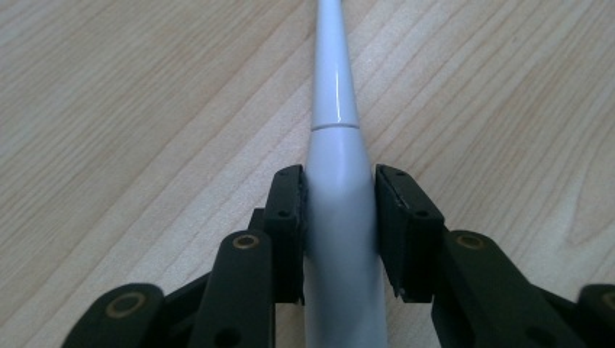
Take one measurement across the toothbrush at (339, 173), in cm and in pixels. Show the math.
True span: about 1.8 cm
Edge pixels: (307, 175), (371, 173)
Span in the image = sqrt((371 - 307)^2 + (175 - 173)^2) = 64 px
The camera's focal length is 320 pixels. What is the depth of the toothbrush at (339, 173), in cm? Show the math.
Depth = focal length * true span / span in the image = 320 * 1.8 / 64 = 9.0 cm
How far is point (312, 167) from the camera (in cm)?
9.1
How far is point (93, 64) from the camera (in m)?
0.119
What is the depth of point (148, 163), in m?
0.116
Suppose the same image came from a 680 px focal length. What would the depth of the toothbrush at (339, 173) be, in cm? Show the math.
Depth = focal length * true span / span in the image = 680 * 1.8 / 64 = 19.1 cm
